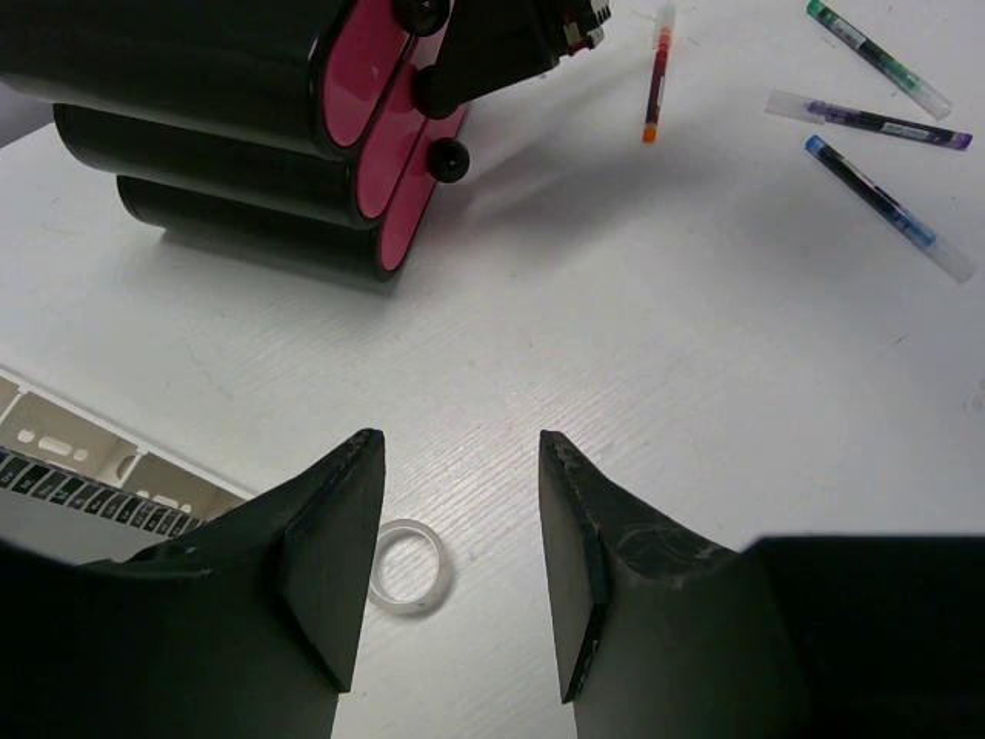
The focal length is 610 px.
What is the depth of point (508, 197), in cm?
44.4
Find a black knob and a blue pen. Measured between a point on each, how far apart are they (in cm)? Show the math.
Black knob: at (450, 157), depth ≈ 40.6 cm
Blue pen: at (904, 222), depth ≈ 41.1 cm
Gap across the image ≈ 31.5 cm
Depth gap = 41.1 - 40.6 = 0.5 cm
Distance = sqrt(gap across the image^2 + depth gap^2) = sqrt(31.5^2 + 0.5^2) = 31.5 cm
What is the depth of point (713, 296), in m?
0.40
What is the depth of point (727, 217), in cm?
42.5
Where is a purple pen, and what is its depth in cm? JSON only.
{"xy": [785, 103], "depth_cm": 45.8}
